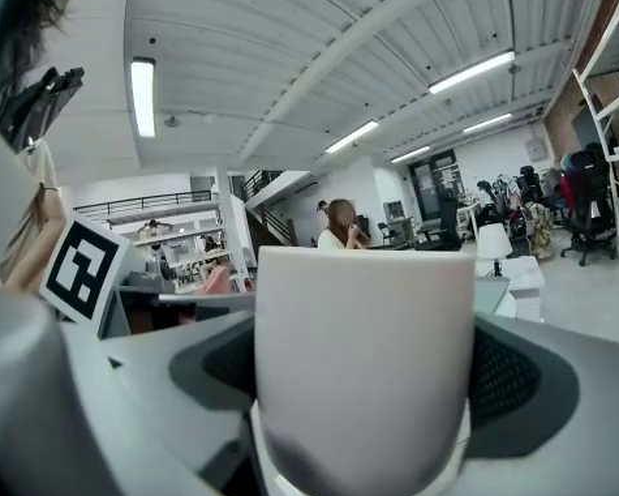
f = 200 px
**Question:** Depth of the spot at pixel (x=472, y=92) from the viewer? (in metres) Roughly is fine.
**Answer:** Approximately 2.16 m

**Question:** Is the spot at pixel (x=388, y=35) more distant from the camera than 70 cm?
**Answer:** Yes

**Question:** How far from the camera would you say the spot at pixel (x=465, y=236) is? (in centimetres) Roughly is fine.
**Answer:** Approximately 324 cm

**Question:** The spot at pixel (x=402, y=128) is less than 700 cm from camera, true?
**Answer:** Yes

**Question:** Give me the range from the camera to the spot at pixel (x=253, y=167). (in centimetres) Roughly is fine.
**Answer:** Approximately 417 cm

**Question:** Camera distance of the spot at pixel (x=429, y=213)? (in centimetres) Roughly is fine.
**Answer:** Approximately 529 cm

